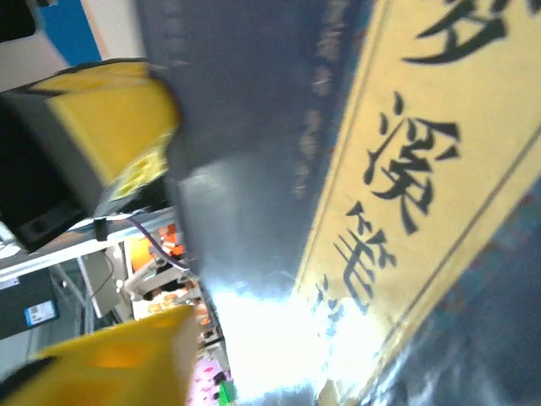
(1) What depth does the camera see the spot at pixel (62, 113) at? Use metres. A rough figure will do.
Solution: Its depth is about 0.11 m.
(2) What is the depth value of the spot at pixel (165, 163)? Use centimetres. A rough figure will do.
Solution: It's roughly 15 cm from the lens.
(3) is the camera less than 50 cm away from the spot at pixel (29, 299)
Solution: No
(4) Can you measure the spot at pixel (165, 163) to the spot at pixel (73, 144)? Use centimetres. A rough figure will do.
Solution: Approximately 4 cm.
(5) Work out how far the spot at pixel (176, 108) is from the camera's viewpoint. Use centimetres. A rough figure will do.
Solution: About 12 cm.
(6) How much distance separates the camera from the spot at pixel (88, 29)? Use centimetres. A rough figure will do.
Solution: About 60 cm.
